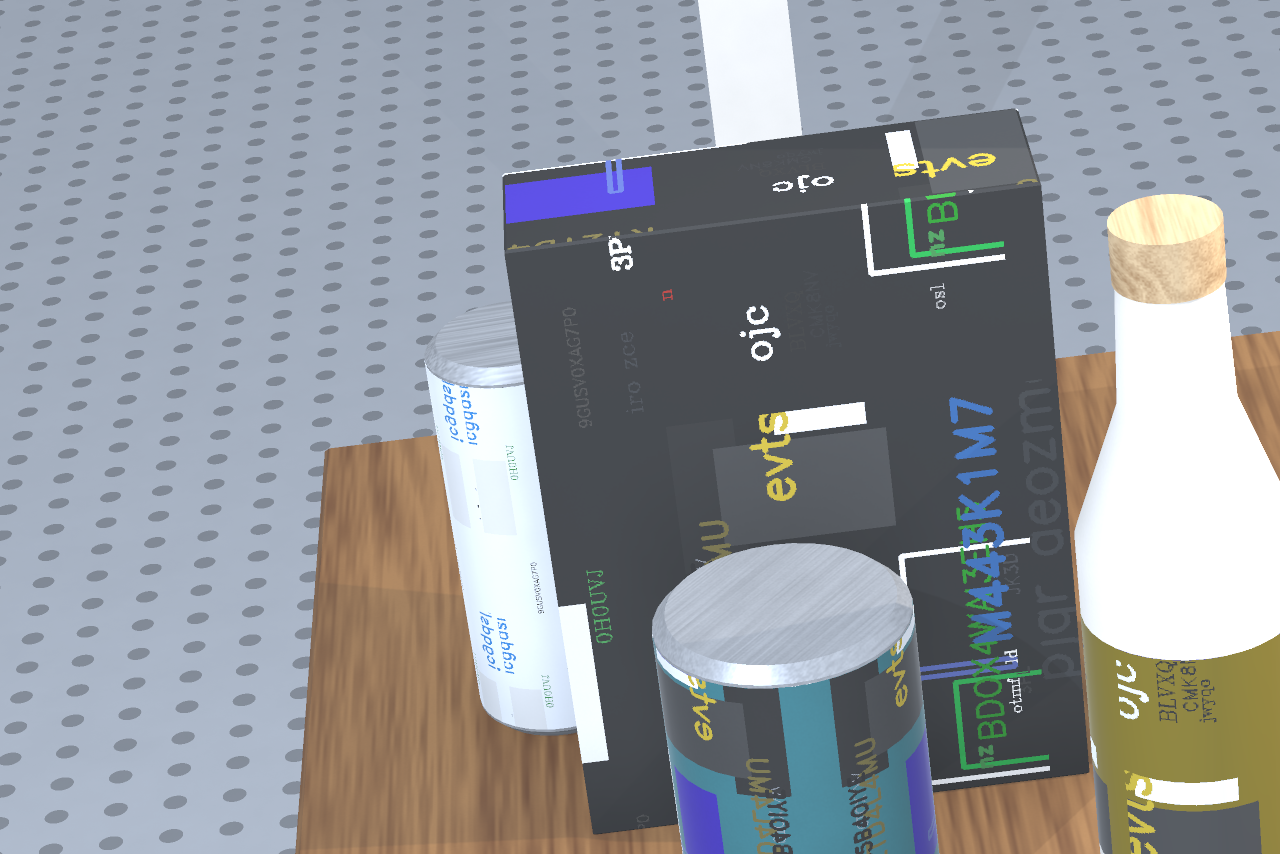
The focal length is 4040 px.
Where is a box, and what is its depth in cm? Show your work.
Position in the image: (804, 417)
Endpoints: (543, 505), (1061, 439)
Size in the image = sqrt((1061 - 543)^2 + (505 - 439)^2) = 522 px
Physical size ≈ 15.3 cm
Depth = focal length * physical size / size in the image = 4040 * 15.3 / 522 = 118.4 cm
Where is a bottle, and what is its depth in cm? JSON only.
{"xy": [1180, 559], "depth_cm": 106.4}
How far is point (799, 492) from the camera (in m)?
1.19
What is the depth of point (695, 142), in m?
3.48
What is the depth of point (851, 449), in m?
1.18
